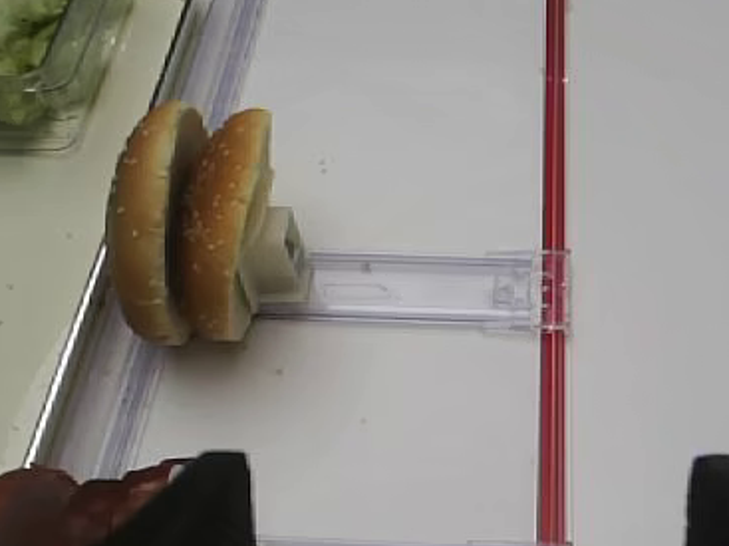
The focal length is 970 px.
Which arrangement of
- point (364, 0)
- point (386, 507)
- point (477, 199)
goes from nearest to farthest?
point (386, 507) < point (477, 199) < point (364, 0)

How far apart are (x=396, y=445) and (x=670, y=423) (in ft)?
0.312

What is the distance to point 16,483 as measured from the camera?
10.71 inches

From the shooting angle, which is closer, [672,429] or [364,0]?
[672,429]

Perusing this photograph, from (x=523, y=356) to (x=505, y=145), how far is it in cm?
10.5

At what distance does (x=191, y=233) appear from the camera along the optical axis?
1.053 feet

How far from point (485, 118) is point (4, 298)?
0.206 metres

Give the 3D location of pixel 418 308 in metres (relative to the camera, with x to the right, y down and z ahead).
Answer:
(0.020, 0.014, 0.366)

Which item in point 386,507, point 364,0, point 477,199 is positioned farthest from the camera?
point 364,0

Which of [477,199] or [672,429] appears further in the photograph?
[477,199]

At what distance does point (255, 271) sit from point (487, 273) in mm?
90

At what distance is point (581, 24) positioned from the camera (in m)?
0.452

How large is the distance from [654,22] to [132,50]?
0.801ft

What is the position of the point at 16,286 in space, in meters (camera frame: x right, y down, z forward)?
(-0.131, 0.005, 0.389)

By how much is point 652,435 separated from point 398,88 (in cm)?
19.7

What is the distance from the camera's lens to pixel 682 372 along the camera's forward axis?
1.111ft

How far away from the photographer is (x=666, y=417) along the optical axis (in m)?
0.329

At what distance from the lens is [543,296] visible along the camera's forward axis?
1.195 feet

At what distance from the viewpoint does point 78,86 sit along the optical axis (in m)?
0.425

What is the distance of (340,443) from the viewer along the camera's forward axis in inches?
13.27

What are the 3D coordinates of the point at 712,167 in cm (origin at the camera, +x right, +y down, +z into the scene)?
(14.5, -4.4, 39.3)

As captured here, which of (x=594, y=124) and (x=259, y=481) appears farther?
(x=594, y=124)

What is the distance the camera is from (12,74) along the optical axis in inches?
16.37
